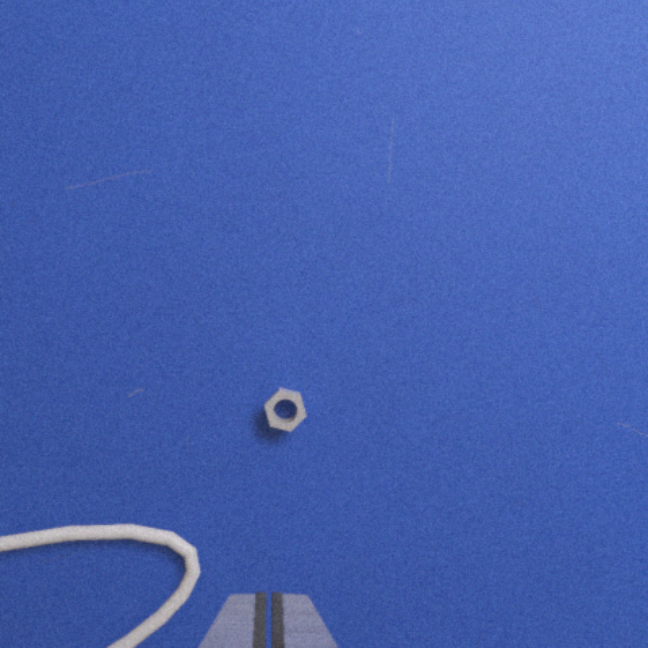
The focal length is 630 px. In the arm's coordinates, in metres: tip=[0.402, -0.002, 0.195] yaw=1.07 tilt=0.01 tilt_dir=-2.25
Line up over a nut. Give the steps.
Nut: pixel (290, 421)
Spot straight below the gripper: (274, 419)
Gap right in the image ≈ 0.007 m
Gap up in the image ≈ -0.001 m
Image right, in the arm's axes = (cos(yaw), sin(yaw)) = (cos(1.07), sin(1.07)) = (0.480, 0.877)
Image up, in the arm's axes = (-sin(yaw), cos(yaw)) = (-0.877, 0.480)
Move = gap right × image right + gap up × image up = 0.007 × (0.480, 0.877) + (-0.001) × (-0.877, 0.480) = (0.004, 0.006) m
Goal = tip + move = (0.402, -0.002) + (0.004, 0.006) = (0.406, 0.004) m
Length of the move = √(0.004² + 0.006²) = 0.007 m
Lined up before moving (within 0.02 m)? 0.007 < 0.02, so yes
